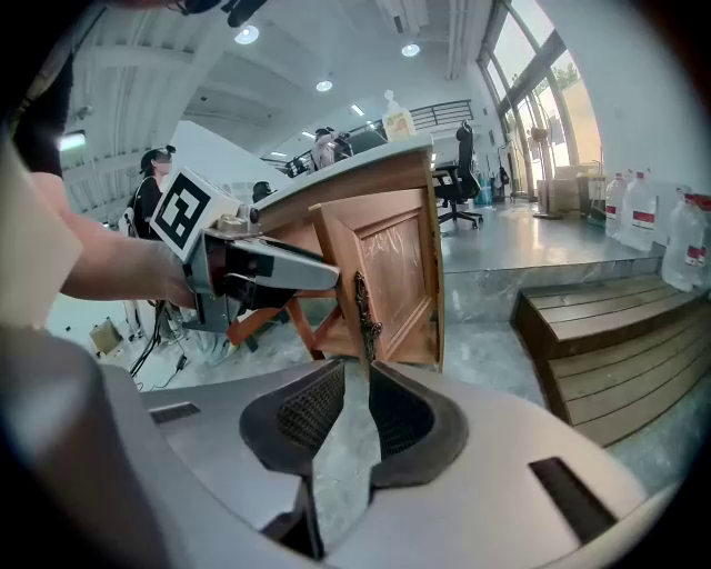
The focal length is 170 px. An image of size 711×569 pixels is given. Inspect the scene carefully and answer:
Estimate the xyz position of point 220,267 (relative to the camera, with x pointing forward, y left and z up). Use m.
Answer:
(0.120, 0.115, 0.009)

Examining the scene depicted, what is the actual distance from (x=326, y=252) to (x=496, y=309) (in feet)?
2.84

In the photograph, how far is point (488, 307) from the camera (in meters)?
0.66

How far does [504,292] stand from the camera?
0.60 metres

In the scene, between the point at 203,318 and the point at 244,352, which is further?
the point at 244,352

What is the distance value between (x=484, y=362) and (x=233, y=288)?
0.85 m

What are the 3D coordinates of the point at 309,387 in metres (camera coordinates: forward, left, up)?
(0.072, 0.022, -0.054)

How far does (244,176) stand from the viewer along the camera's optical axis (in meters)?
3.29

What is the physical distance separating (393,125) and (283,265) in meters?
0.65

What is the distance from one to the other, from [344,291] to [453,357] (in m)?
0.71

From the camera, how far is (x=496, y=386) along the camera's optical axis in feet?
1.47

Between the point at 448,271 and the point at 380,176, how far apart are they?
0.55m

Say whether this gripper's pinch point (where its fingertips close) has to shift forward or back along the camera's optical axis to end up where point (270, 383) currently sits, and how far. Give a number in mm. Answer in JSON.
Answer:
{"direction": "back", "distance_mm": 41}

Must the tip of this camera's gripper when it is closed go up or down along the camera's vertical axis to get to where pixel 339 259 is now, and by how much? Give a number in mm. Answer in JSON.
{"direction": "up", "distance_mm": 71}

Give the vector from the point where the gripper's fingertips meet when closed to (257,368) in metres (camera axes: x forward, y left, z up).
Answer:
(0.779, 0.605, -0.518)

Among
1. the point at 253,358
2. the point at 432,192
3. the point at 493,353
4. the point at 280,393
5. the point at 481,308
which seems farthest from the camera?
the point at 253,358

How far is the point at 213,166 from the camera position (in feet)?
8.31

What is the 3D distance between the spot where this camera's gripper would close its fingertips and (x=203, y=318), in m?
0.15

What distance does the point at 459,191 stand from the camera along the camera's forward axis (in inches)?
56.43

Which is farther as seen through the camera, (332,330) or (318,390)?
(332,330)

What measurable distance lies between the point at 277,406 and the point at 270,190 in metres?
2.68

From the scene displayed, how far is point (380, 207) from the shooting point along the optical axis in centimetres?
21.5

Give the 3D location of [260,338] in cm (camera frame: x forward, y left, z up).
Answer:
(116.0, 73.4, -47.6)

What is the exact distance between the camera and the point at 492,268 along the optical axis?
2.006 feet

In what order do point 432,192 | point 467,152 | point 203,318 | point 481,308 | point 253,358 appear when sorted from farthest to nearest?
point 467,152, point 253,358, point 481,308, point 432,192, point 203,318

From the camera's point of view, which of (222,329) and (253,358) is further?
(253,358)

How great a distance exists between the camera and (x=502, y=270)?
57.4 centimetres
